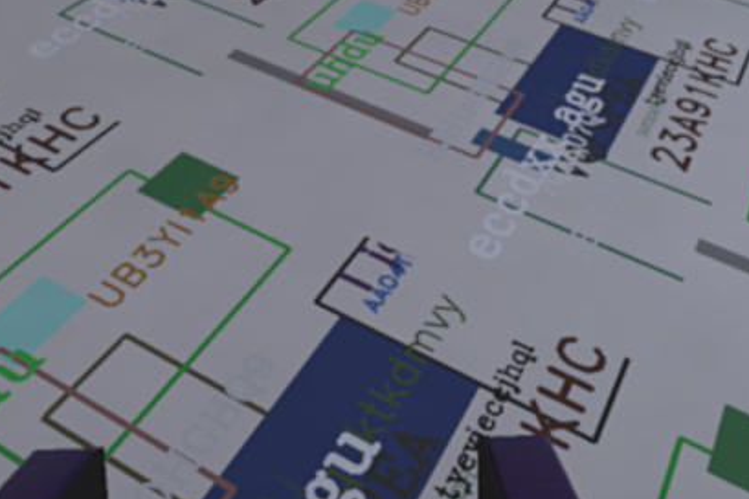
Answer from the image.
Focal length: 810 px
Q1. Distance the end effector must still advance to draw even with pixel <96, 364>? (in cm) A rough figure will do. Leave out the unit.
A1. 5

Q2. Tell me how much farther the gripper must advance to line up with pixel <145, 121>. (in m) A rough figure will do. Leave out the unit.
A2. 0.13

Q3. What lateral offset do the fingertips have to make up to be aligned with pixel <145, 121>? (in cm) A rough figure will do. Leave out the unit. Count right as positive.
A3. -6

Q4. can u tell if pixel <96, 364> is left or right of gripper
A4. left

